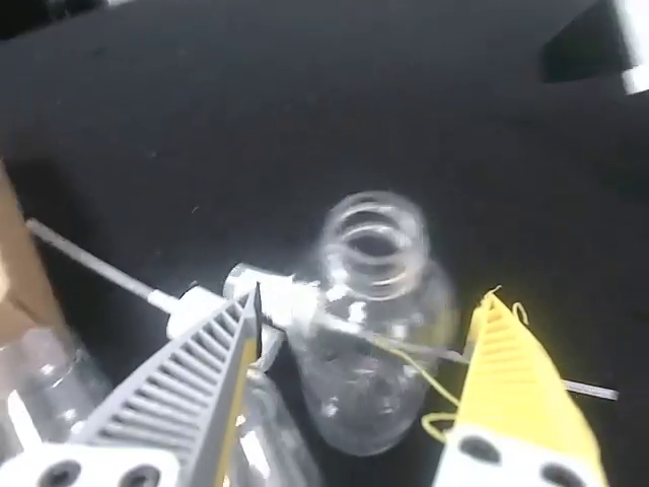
(1) Compared to point x=465, y=277, how much farther from the lens is point x=87, y=237? Round it.
Solution: approximately 4 centimeters
(2) Does point x=189, y=403 appear deeper in the image than point x=66, y=151? (yes/no)
Solution: no
(3) dist point x=87, y=237 to point x=301, y=180? Round it.
Solution: approximately 13 centimeters
